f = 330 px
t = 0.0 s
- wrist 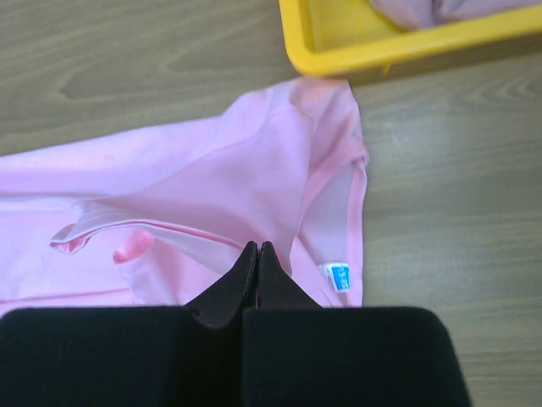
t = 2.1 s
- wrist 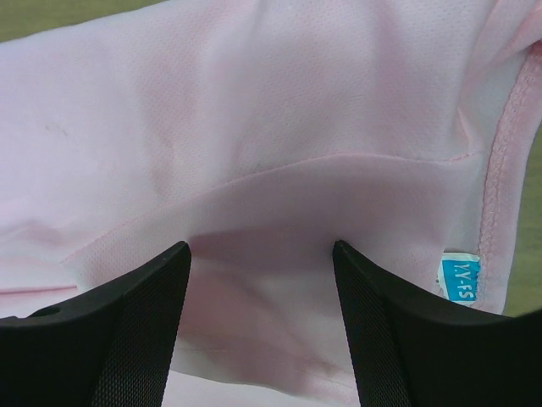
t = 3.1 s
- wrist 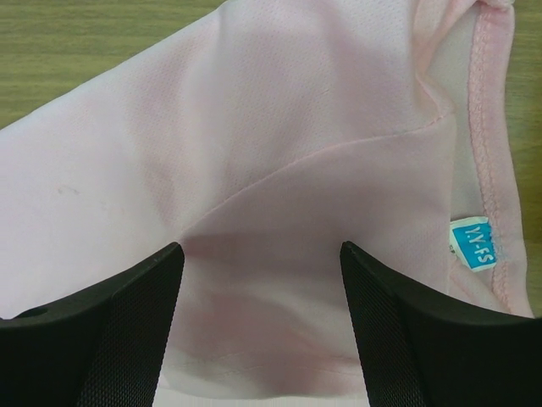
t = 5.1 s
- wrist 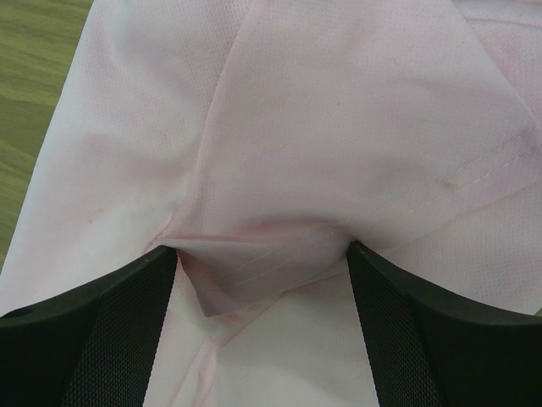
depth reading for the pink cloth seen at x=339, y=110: 136 millimeters
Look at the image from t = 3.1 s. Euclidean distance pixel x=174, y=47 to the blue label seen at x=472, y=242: 151 millimeters
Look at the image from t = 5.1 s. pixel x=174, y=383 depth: 190 millimeters
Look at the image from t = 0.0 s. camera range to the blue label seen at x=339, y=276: 273 millimeters
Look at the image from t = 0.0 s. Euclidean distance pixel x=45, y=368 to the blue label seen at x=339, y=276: 258 millimeters
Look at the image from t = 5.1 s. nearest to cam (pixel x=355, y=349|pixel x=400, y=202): pixel x=400, y=202
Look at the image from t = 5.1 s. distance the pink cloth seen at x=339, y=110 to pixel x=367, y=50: 25 millimeters
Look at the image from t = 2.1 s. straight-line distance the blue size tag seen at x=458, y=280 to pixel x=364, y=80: 93 millimeters
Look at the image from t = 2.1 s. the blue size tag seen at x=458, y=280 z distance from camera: 143 millimeters
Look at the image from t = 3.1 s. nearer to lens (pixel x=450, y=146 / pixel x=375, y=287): pixel x=375, y=287
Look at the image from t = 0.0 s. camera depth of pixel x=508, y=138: 240 millimeters
